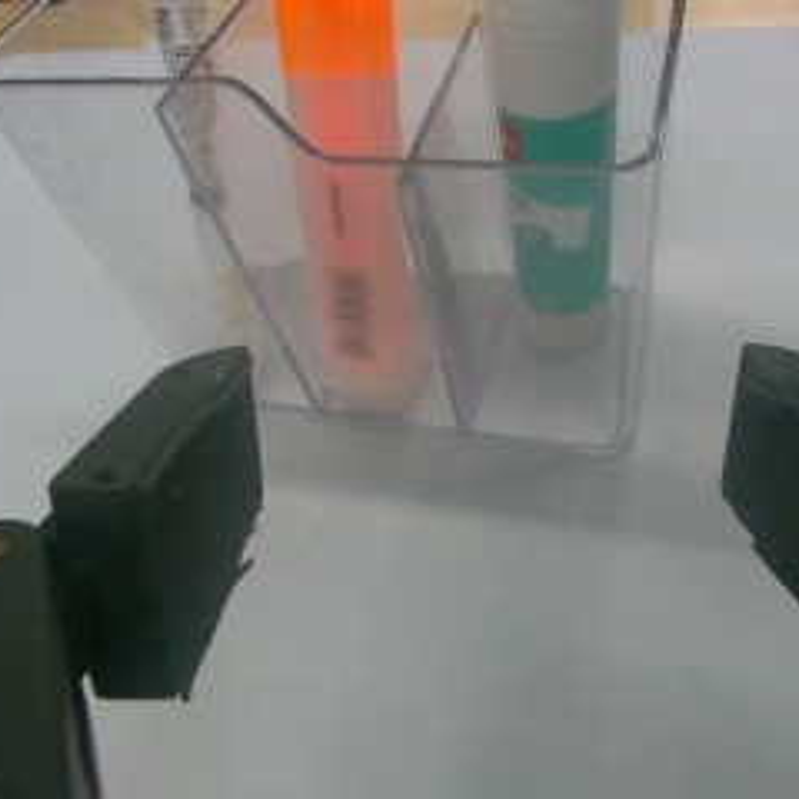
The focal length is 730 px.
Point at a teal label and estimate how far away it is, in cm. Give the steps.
Position in the image: (557, 201)
Edge pixels: (511, 206), (607, 206)
Apparent size = 607 - 511 = 96 px
Actual size ≈ 1.6 cm
Depth = focal length × actual size / apparent size = 730 × 1.6 / 96 = 12.2 cm
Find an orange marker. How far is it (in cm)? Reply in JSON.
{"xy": [337, 31], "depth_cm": 14.3}
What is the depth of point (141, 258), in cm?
16.3
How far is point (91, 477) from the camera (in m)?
0.072
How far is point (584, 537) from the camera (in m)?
0.168
